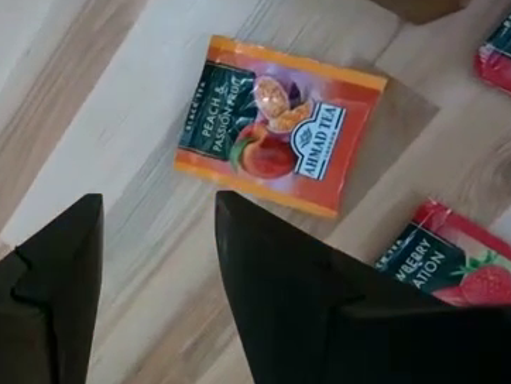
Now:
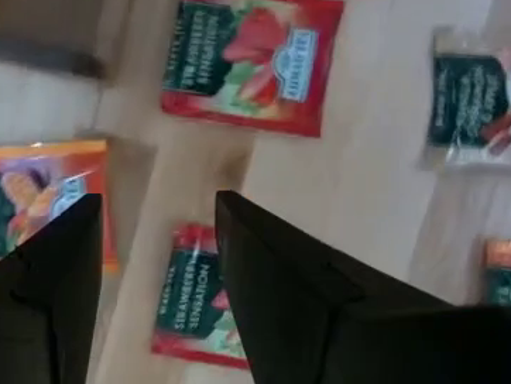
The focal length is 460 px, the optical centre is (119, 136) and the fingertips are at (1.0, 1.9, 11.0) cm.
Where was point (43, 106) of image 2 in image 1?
[329, 22]
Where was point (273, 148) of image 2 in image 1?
out of view
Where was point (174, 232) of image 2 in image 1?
[421, 204]
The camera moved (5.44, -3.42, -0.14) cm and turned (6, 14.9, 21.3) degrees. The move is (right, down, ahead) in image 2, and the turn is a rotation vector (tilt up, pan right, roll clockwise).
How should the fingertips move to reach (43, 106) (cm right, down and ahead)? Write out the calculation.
Same point in image 1: (329, 22)
Lens distortion: small
With the camera's turn undone = (329, 22) rotated by (-6, -14.9, -21.3) degrees = (155, 36)
Shift in x = 155 - 43 = 112 px
Pixels from centre = 155 - 119 = 36 px
Depth = (focal length · move right - pixels from centre · move ahead) / shift = (460 · 5.44 - 36 · (-0.14)) / 112 = (2502.4 - (-5.04)) / 112 = 2507.44 / 112 = 22.4 cm
Right of the camera = (x - centre x) · depth / focal length = (43 - 119) · 22.4 / 460 = -3.7 cm
Down from the camera = (y - centre y) · depth / focal length = (106 - 136) · 22.4 / 460 = -1.5 cm
Offset = (right, down, depth) - fingertips = (-3.7, -1.5, 22.4) - (1.0, 1.9, 11.0) = (-4.7, -3.4, 11.4) cm
Between the fingers? no
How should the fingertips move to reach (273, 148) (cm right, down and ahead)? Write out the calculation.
Same point in image 1: out of view, so can't triangulate
Depth ≈ 21.7 cm
Right of the camera = (x - centre x) · depth / focal length = (273 - 119) · 21.7 / 460 = 7.3 cm
Down from the camera = (y - centre y) · depth / focal length = (148 - 136) · 21.7 / 460 = 0.6 cm
Offset = (right, down, depth) - fingertips = (7.3, 0.6, 21.7) - (1.0, 1.9, 11.0) = (6.3, -1.3, 10.7) cm
Between the fingers? no
